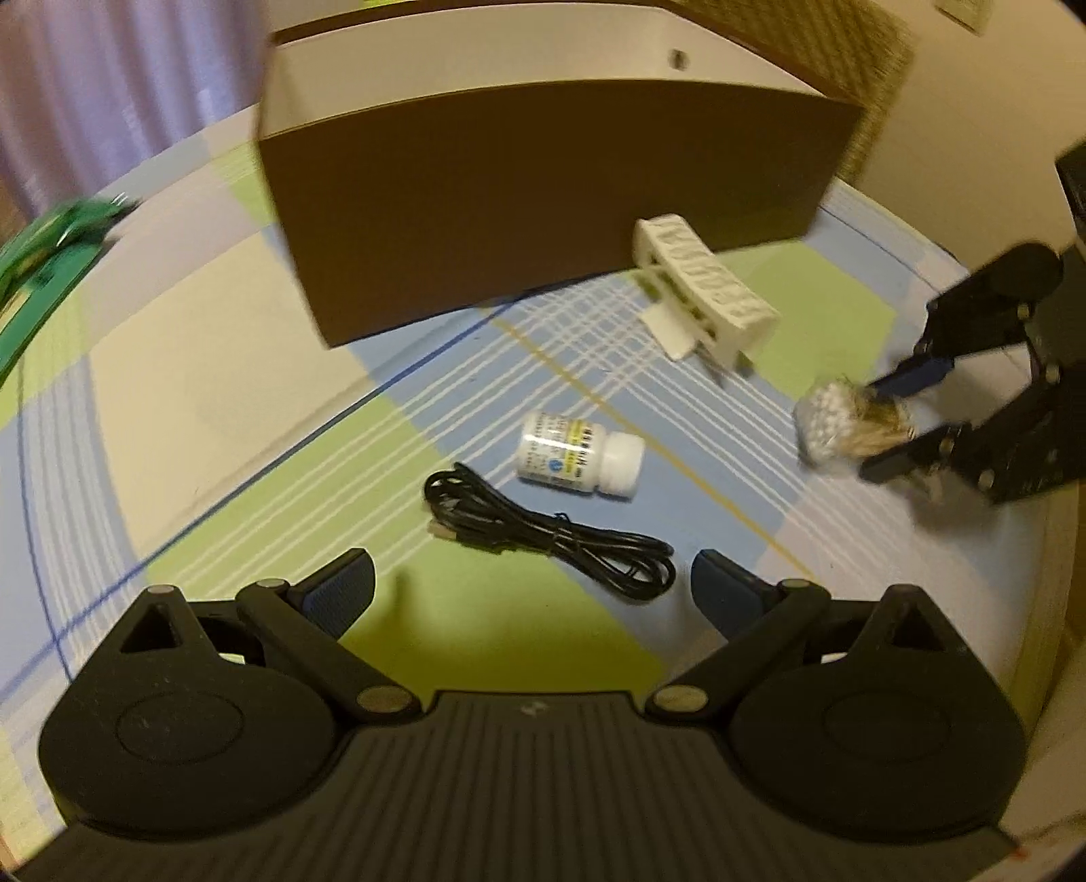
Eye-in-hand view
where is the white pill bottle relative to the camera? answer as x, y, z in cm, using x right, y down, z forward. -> (1.0, 0.7, 18.5)
